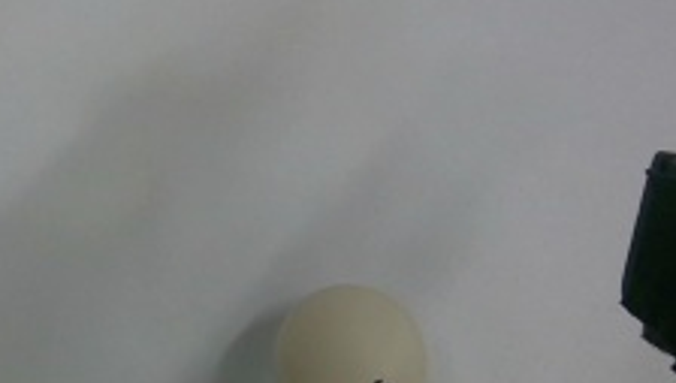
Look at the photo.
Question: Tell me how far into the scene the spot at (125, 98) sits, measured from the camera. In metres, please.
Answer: 0.222 metres, roughly.

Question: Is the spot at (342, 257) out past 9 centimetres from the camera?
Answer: yes

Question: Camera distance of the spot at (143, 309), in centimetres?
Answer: I'd estimate 19.6 centimetres.

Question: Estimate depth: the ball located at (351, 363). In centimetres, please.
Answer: 16.2 centimetres or so.

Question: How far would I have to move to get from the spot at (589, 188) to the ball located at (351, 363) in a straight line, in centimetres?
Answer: About 11.5 centimetres apart.

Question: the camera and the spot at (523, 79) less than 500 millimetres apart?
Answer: yes

